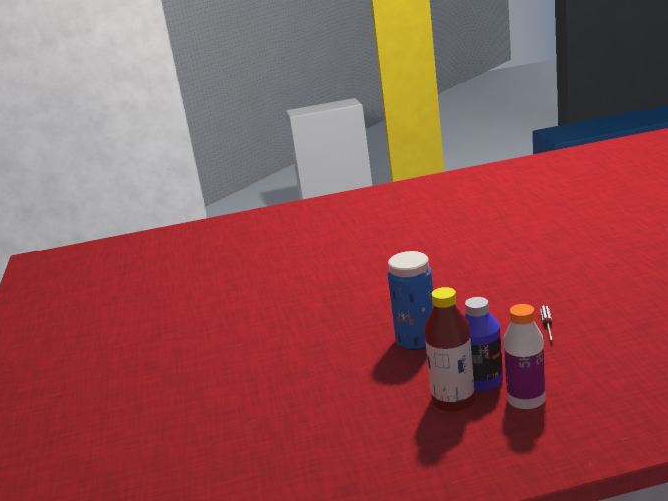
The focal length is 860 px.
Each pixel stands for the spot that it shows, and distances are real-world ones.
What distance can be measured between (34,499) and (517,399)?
2.041ft

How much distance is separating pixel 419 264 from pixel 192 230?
2.467ft

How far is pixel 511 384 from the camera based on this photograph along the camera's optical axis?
3.638 ft

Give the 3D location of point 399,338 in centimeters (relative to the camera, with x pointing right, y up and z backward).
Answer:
(9.7, -13.1, -128.2)

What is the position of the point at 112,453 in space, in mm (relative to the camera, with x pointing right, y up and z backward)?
(-292, -269, -1149)

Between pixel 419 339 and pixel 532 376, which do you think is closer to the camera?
pixel 532 376

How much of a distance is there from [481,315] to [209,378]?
42.5cm

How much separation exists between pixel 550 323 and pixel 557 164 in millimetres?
724

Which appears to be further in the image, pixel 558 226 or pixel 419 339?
pixel 558 226

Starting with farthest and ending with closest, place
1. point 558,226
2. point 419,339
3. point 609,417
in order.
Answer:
point 558,226, point 419,339, point 609,417

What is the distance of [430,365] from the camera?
1.12 m

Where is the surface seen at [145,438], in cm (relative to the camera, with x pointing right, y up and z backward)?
(-25.4, -25.4, -117.0)

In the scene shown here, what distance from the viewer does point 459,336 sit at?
108.7 centimetres

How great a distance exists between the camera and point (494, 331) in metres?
1.14

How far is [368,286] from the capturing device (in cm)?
149.2

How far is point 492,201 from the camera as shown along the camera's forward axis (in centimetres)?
177.0

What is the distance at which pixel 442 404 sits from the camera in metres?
1.13

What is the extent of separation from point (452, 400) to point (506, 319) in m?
0.25

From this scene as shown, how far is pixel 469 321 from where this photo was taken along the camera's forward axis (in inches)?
44.80

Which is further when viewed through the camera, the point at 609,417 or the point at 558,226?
the point at 558,226

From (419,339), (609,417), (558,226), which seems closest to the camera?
(609,417)

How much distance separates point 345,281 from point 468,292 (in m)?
0.23

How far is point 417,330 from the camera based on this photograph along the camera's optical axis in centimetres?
126.1
